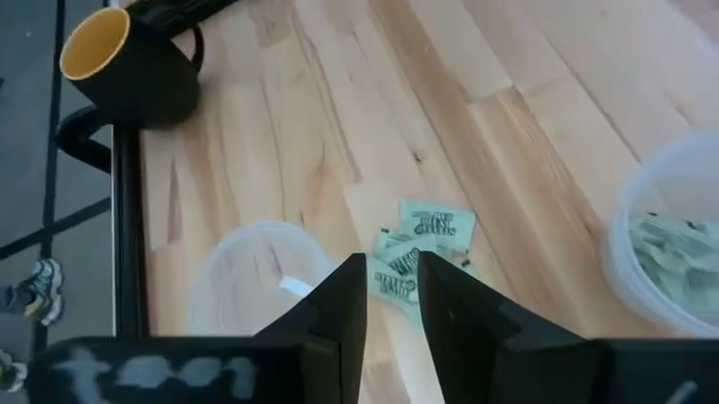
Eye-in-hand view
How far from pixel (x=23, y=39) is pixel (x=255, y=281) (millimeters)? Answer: 3527 mm.
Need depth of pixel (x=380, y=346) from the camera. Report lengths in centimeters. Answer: 28.1 cm.
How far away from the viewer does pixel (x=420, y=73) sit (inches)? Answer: 13.9 in.
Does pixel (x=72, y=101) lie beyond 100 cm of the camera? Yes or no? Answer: Yes.
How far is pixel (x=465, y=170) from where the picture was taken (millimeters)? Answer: 308 mm.
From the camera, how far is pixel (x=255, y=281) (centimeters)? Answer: 26.5 cm.
